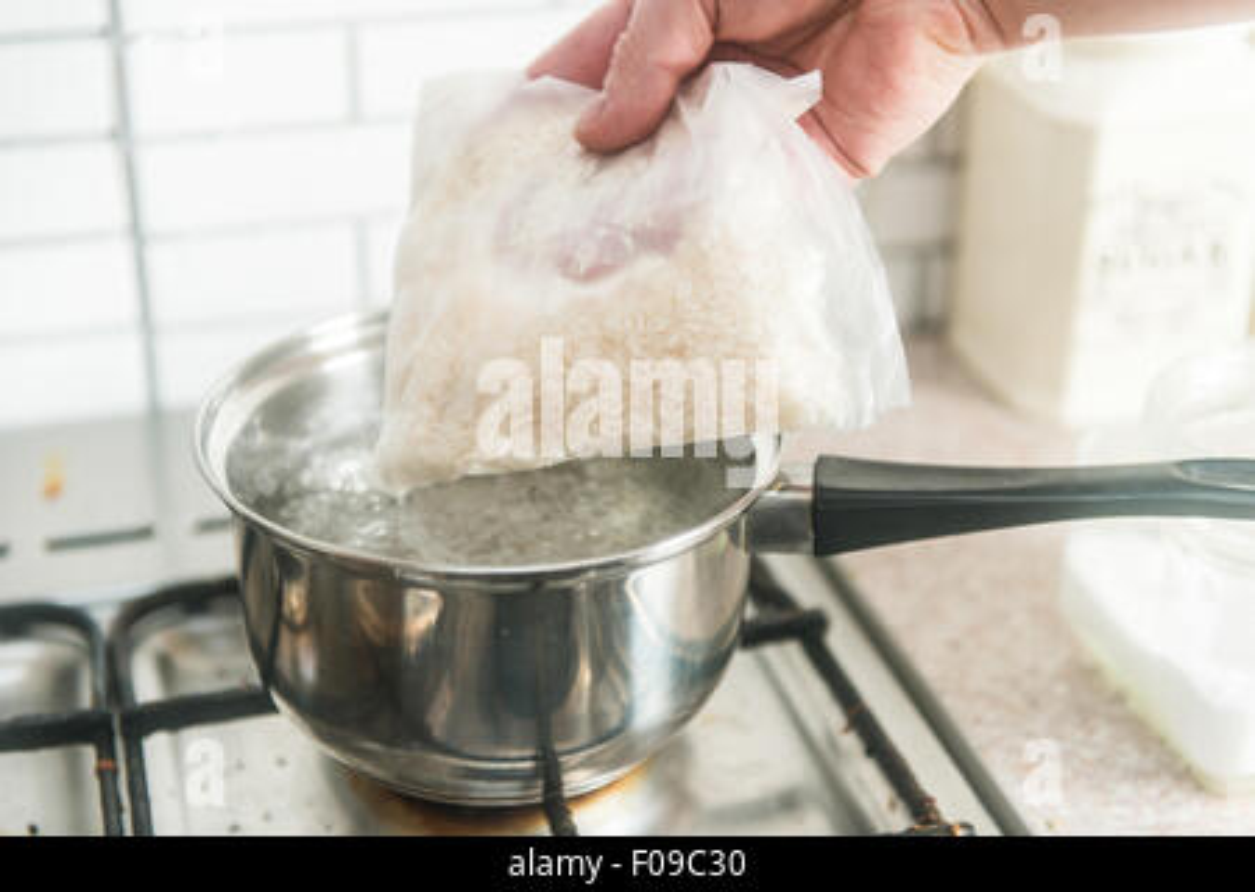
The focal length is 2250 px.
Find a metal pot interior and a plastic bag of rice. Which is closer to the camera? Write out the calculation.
Metal pot interior: at (464, 522), depth ≈ 62.1 cm
Plastic bag of rice: at (626, 282), depth ≈ 55.7 cm
Compare the depths: 55.7 < 62.1
Answer: plastic bag of rice
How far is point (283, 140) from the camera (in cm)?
76.7
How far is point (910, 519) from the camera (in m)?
0.581
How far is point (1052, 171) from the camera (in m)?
0.761
